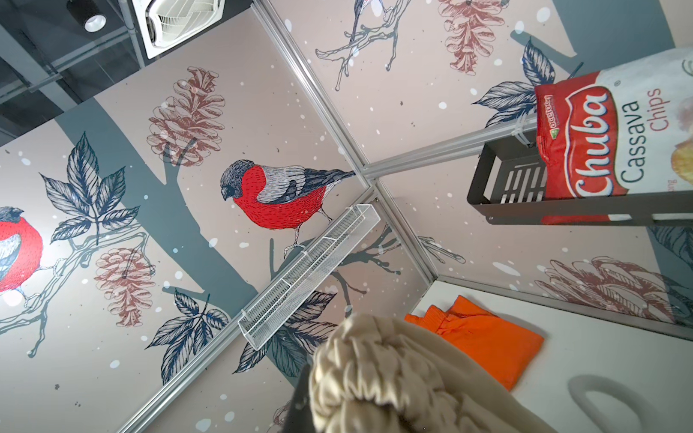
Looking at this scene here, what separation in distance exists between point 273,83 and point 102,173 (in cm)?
46.0

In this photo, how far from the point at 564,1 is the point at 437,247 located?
25.43 inches

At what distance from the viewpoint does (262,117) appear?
0.76m

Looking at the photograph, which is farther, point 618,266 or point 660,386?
point 618,266

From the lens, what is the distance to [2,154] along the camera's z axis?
0.51 meters

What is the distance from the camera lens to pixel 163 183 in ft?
2.12

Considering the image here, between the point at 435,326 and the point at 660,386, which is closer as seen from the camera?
the point at 660,386

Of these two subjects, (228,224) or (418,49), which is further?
(228,224)

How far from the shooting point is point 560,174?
1.340ft

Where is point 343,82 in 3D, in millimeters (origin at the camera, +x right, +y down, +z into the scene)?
(-11, -330, 755)

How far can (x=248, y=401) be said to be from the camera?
2.415 feet

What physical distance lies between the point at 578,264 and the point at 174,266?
888mm

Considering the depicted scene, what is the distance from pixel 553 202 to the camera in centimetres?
39.2

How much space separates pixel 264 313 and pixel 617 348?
0.71 meters

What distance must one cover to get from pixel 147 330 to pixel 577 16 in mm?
934

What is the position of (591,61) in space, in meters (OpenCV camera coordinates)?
(0.339, -0.202, 0.427)

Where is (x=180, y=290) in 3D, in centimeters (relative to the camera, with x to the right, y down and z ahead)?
(-39.9, 16.5, 66.2)

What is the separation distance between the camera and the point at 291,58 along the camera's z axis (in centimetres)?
78.8

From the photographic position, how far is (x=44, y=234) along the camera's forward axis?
536 millimetres

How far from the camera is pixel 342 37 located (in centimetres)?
67.0

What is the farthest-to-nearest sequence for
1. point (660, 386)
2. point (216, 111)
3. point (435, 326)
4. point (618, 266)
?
point (435, 326) > point (216, 111) > point (618, 266) > point (660, 386)

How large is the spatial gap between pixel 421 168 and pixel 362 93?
23.5cm

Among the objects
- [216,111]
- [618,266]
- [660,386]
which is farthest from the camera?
[216,111]
